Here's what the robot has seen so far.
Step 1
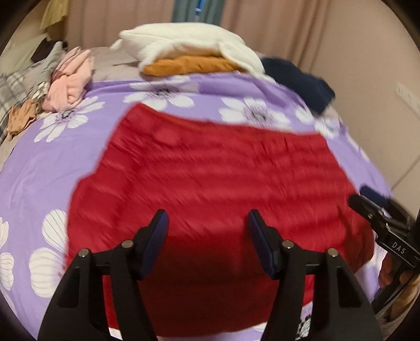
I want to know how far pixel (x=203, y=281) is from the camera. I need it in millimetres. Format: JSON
{"estimate_mm": 103}

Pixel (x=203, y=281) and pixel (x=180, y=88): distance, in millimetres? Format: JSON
{"estimate_mm": 541}

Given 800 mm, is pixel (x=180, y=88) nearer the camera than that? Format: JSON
{"estimate": true}

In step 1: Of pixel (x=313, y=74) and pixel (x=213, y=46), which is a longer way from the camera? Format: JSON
{"estimate": "pixel (x=313, y=74)"}

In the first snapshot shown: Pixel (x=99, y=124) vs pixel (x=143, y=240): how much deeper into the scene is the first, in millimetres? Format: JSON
{"estimate_mm": 244}

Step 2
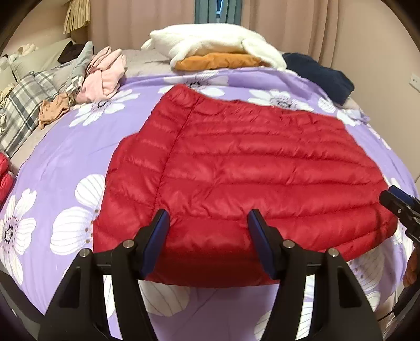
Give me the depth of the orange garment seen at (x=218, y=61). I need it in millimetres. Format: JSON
{"estimate_mm": 494}

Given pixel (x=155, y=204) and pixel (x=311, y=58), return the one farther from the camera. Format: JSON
{"estimate": "pixel (x=311, y=58)"}

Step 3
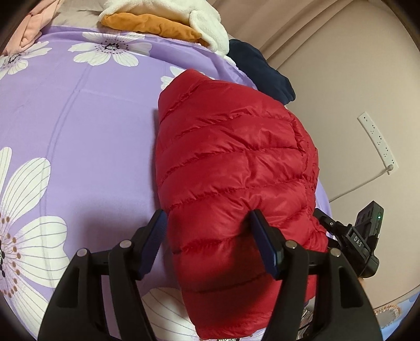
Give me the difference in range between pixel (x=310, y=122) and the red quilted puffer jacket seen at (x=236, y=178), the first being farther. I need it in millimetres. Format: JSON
{"estimate_mm": 945}

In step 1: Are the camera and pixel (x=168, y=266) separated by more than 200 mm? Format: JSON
{"estimate": false}

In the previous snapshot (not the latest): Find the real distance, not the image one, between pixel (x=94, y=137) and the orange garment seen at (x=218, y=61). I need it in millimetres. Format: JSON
{"estimate_mm": 482}

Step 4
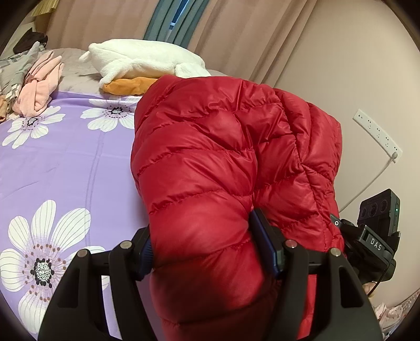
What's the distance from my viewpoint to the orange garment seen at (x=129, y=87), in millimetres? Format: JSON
{"estimate_mm": 444}

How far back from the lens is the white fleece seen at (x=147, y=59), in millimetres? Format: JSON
{"estimate_mm": 446}

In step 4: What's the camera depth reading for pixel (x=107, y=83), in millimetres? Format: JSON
{"estimate_mm": 390}

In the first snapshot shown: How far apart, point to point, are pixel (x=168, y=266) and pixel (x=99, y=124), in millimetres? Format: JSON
{"estimate_mm": 380}

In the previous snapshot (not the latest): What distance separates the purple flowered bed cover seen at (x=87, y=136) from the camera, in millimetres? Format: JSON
{"estimate_mm": 171}

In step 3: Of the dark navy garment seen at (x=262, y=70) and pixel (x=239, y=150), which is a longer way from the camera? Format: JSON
{"estimate": "dark navy garment seen at (x=262, y=70)"}

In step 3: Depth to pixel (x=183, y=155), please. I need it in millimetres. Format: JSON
{"estimate_mm": 153}

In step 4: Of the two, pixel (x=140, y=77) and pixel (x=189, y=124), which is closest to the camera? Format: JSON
{"estimate": "pixel (x=189, y=124)"}

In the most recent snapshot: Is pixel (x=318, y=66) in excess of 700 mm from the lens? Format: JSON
{"estimate": true}

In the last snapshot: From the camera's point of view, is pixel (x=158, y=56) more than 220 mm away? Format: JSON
{"estimate": true}

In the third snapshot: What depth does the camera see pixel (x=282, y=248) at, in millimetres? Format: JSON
{"estimate_mm": 71}

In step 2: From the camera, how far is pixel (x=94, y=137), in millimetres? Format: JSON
{"estimate_mm": 286}

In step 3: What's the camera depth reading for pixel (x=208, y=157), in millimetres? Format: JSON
{"estimate_mm": 140}

